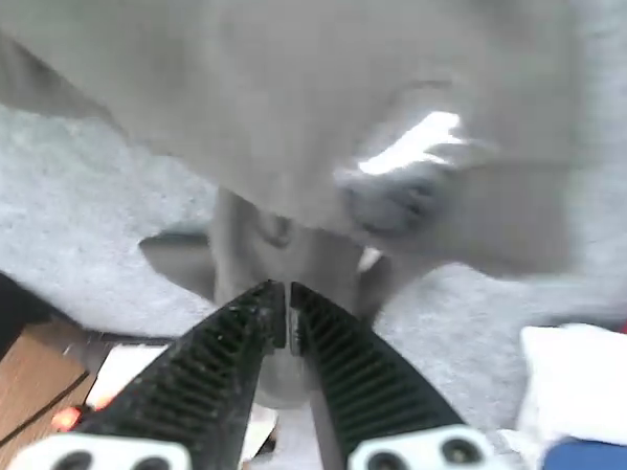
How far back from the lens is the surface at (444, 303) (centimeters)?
19.2 centimeters
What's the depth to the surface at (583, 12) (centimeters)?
11.5 centimeters
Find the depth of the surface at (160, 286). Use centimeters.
21.4 centimeters
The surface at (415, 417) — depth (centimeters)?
8.7 centimeters
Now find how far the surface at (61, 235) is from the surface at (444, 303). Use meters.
0.161 meters
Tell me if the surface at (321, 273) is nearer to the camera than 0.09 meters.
no
